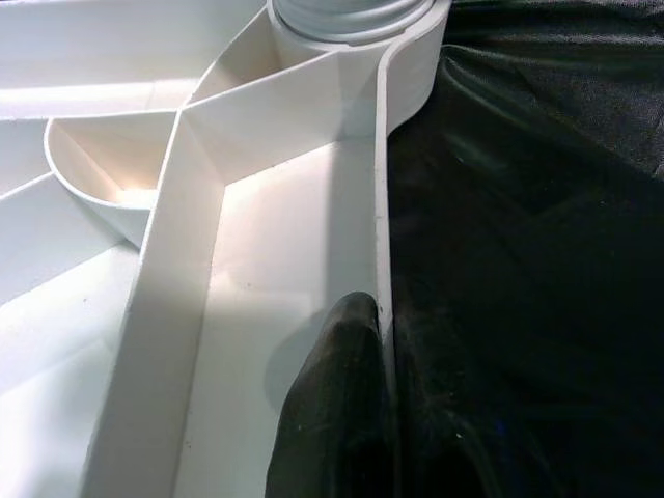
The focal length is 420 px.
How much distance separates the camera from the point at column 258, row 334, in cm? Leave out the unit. 12.8
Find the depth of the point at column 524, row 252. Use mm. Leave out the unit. 121
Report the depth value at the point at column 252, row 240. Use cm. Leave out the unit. 14.9
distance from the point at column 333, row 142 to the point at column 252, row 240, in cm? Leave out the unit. 4.5
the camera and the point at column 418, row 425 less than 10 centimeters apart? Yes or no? Yes.
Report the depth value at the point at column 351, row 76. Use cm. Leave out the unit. 12.7
